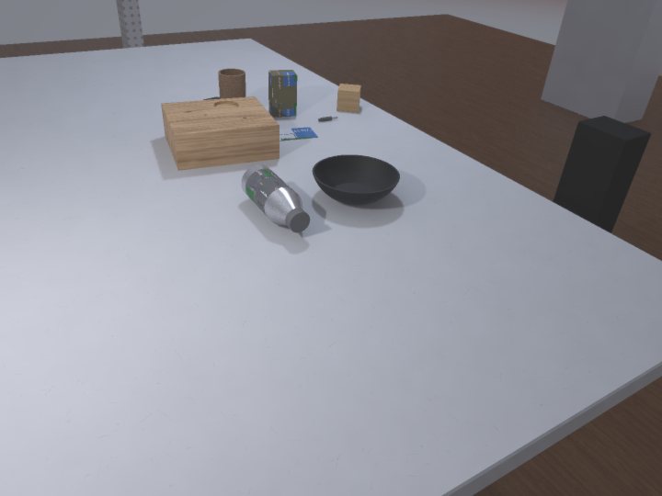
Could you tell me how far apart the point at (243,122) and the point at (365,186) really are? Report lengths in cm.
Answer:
23
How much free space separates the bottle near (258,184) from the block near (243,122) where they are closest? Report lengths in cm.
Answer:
11
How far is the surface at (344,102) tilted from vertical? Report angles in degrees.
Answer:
0
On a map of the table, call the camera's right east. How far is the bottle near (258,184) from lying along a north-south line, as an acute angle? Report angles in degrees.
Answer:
33
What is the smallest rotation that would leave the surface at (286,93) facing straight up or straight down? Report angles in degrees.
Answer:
90
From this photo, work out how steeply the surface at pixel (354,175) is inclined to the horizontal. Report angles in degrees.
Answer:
41
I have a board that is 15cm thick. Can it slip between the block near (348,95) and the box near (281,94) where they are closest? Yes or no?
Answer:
no
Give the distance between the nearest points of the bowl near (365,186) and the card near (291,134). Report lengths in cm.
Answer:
17
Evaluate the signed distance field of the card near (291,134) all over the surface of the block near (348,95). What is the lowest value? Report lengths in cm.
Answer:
12
